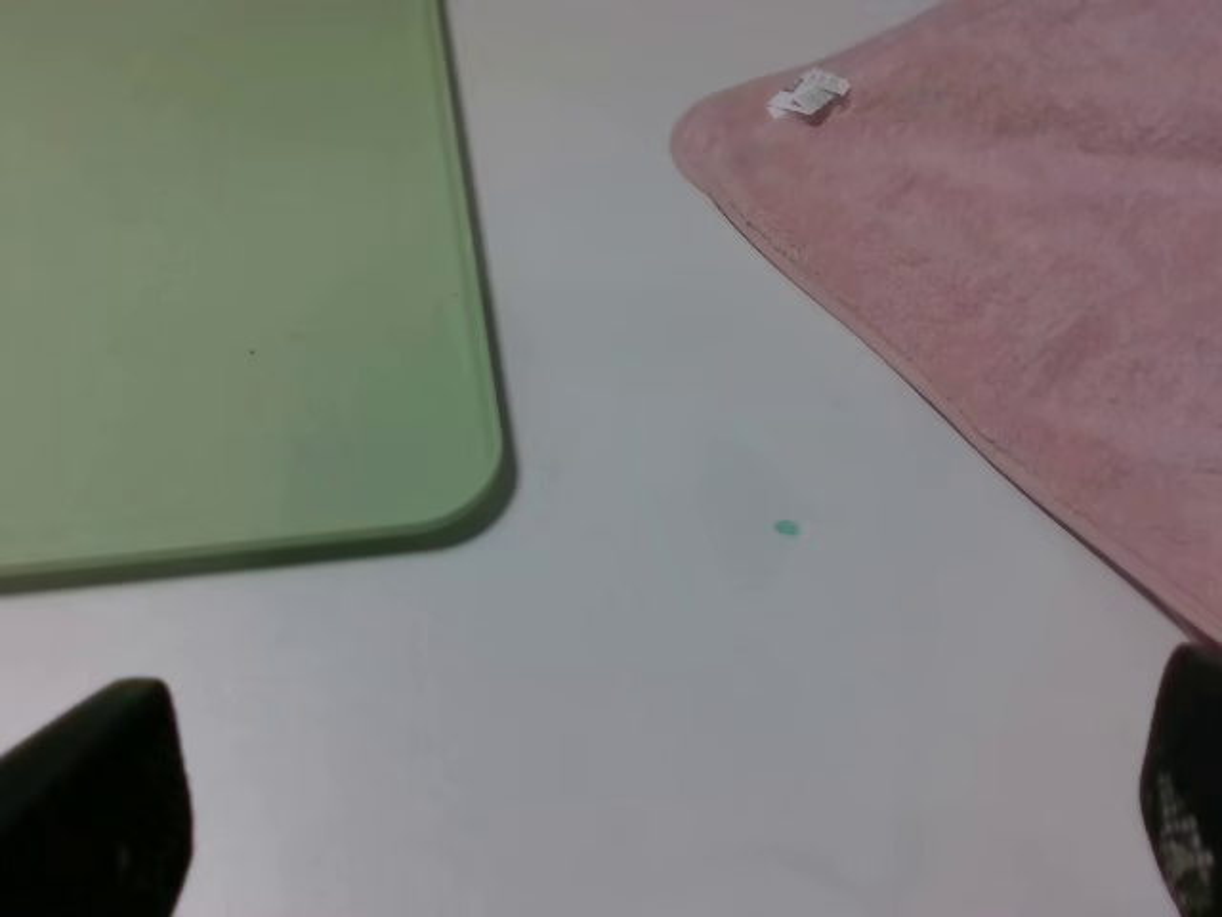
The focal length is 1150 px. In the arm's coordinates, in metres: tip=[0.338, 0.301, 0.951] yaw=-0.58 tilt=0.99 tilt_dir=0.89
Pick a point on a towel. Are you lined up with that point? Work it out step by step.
Towel: pixel (1012, 251)
Where the gripper would land if lowered vertically: below the picture
Offset right in the picture ≈ 0.184 m
Offset up in the picture ≈ 0.278 m
Picture right, in the arm's axes = (cos(yaw), sin(yaw)) = (cos(-0.58), sin(-0.58)) = (0.836, -0.548)
Picture up, in the arm's axes = (-sin(yaw), cos(yaw)) = (0.548, 0.836)
Move = offset right × picture right + offset up × picture up = 0.184 × (0.836, -0.548) + 0.278 × (0.548, 0.836) = (0.306, 0.132) m
New position = tip + move = (0.338, 0.301) + (0.306, 0.132) = (0.644, 0.433) m
Length of the move = √(0.306² + 0.132²) = 0.333 m
Lined up (within 0.02 m)? 0.333 ≥ 0.02, so no
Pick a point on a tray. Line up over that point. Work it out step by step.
Tray: pixel (231, 268)
Where the gripper would land if lowered vertically: below the picture
Offset right in the picture ≈ -0.114 m
Offset up in the picture ≈ 0.256 m
Picture right, in the arm's axes = (cos(yaw), sin(yaw)) = (cos(-0.58), sin(-0.58)) = (0.836, -0.548)
Picture up, in the arm's axes = (-sin(yaw), cos(yaw)) = (0.548, 0.836)
Move = offset right × picture right + offset up × picture up = -0.114 × (0.836, -0.548) + 0.256 × (0.548, 0.836) = (0.045, 0.276) m
New position = tip + move = (0.338, 0.301) + (0.045, 0.276) = (0.383, 0.577) m
Length of the move = √(0.045² + 0.276²) = 0.280 m
Already lined up (within 0.02 m)? 0.280 ≥ 0.02, so no
